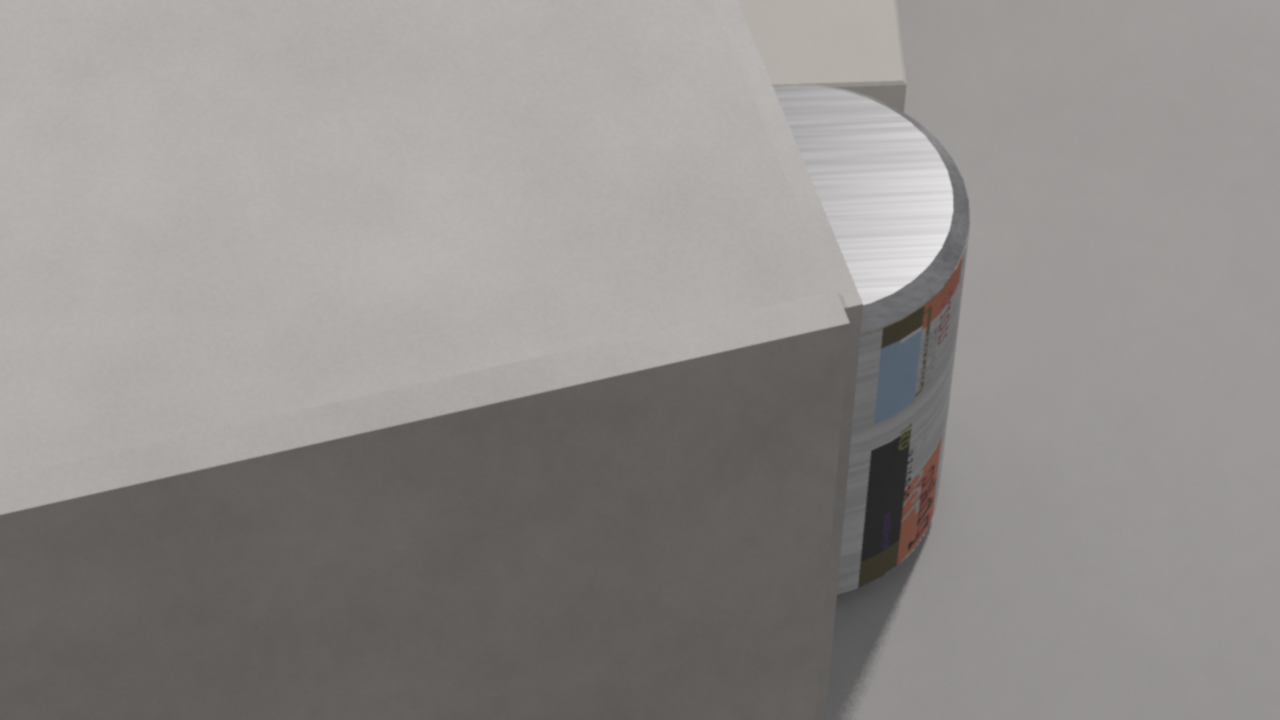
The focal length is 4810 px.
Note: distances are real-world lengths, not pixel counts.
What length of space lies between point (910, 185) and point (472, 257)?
305 millimetres

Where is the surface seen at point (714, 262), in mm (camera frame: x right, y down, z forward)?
(12, -16, 791)

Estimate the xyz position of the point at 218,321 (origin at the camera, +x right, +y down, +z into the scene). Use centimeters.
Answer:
(-6.8, -0.6, 78.2)

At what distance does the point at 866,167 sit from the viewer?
108.5 cm

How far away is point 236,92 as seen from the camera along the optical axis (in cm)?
81.2

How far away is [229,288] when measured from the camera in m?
0.786

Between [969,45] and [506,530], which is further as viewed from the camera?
[969,45]

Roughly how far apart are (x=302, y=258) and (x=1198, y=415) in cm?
43.8

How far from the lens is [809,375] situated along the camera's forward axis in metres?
0.792

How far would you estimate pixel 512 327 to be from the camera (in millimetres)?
782

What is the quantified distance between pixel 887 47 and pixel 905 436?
0.154m

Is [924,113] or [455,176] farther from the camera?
[924,113]

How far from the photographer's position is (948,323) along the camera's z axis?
1.088 meters

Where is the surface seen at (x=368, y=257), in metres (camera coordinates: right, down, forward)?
(-0.045, -0.017, 0.791)

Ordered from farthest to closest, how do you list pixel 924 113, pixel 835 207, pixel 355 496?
pixel 924 113 → pixel 835 207 → pixel 355 496

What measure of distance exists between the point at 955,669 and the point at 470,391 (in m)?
0.382

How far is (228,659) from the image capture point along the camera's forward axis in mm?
806

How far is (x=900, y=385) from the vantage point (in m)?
1.086

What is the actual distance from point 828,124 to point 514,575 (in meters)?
0.302

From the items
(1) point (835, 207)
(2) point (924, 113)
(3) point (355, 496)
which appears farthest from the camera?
(2) point (924, 113)

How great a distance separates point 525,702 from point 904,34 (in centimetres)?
44.7

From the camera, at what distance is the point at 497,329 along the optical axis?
782mm
